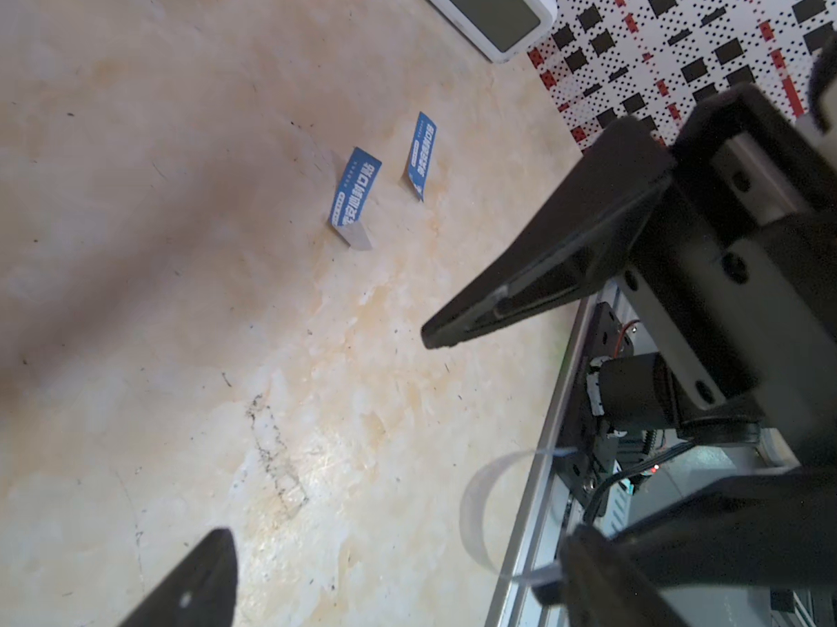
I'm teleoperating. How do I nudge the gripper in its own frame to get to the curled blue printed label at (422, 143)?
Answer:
The fingertips will meet the curled blue printed label at (422, 143) after a gripper-frame move of 1.8 cm right, 1.8 cm up and 31.5 cm forward.
